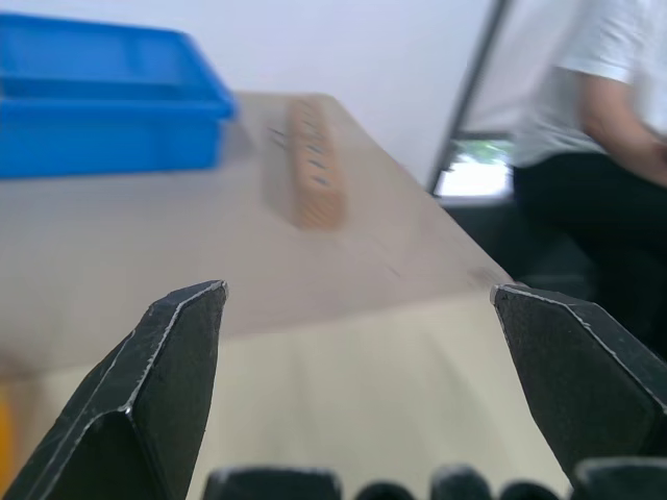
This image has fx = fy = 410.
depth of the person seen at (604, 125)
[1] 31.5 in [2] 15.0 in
[1] 31.5 in

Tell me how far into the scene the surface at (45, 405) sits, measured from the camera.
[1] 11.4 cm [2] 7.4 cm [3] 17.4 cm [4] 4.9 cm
[3] 17.4 cm

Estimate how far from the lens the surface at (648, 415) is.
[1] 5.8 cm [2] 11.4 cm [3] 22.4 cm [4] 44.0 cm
[1] 5.8 cm

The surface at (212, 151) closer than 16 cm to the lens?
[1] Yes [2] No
[2] No

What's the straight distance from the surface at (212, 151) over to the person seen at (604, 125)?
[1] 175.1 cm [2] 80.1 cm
[2] 80.1 cm

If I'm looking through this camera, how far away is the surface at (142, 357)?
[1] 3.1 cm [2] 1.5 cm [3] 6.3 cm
[3] 6.3 cm

